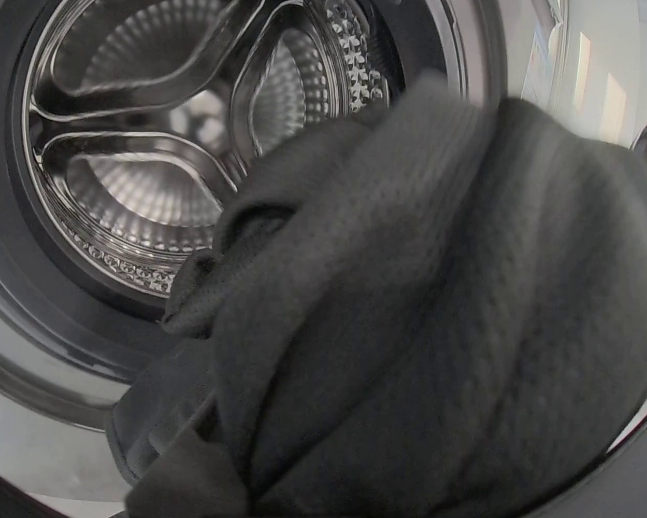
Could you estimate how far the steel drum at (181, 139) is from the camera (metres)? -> I'd say 0.319 m.
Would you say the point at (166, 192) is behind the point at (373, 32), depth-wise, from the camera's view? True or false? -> true
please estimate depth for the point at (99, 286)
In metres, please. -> Depth: 0.156 m.
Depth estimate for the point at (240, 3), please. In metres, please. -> Somewhere near 0.267 m.
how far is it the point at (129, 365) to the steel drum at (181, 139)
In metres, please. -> Around 0.308 m, point to point.
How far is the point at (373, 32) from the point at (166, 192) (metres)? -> Best guess: 0.359 m.
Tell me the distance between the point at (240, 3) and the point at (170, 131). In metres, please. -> It's about 0.225 m.
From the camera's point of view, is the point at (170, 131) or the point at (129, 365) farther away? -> It's the point at (170, 131).
